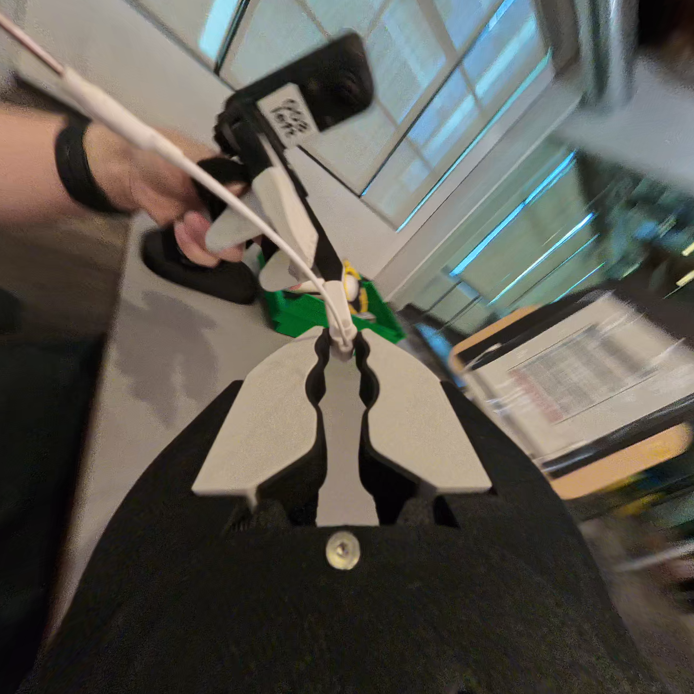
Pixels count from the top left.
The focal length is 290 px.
- the depth at the surface at column 524, row 232 (inches)? Reply in plain English.
- 174.0 in.
- the depth at the surface at column 327, row 279 (inches)? Reply in plain English.
- 7.2 in.
- the depth at the surface at column 513, row 400 (inches)? Reply in plain English.
- 22.3 in.
- the depth at the surface at column 651, row 341 (inches)? Reply in plain English.
- 19.8 in.
- the depth at the surface at column 189, row 599 (inches)? Reply in plain English.
- 1.8 in.
- the depth at the surface at column 101, row 284 (inches)? Reply in plain English.
- 48.4 in.
- From the camera's point of view, is the surface at column 442, row 63 more than 200 in away? Yes or no?
- No
